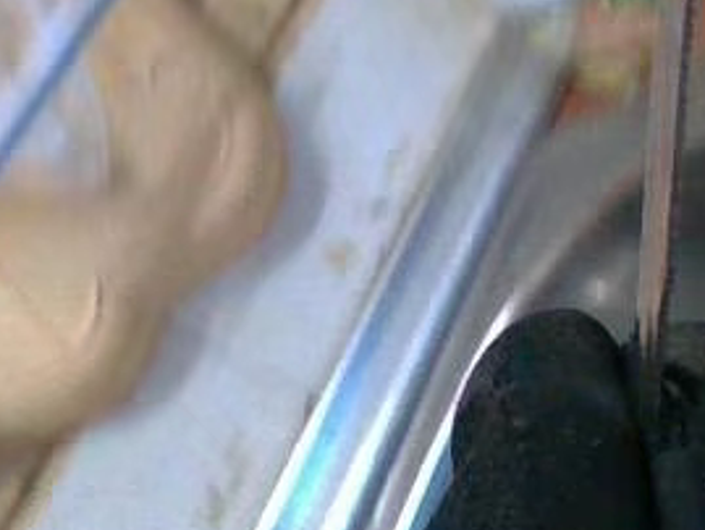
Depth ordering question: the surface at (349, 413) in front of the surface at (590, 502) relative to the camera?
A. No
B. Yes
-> A
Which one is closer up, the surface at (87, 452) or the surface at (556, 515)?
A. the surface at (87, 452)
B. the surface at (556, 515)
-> B
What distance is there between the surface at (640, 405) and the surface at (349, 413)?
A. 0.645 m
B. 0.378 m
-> B
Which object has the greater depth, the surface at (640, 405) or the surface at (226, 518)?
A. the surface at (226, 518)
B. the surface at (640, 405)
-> A
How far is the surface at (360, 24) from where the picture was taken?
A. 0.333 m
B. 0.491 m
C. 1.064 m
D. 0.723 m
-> B
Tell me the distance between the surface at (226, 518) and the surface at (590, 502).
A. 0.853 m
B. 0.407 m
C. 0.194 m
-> B
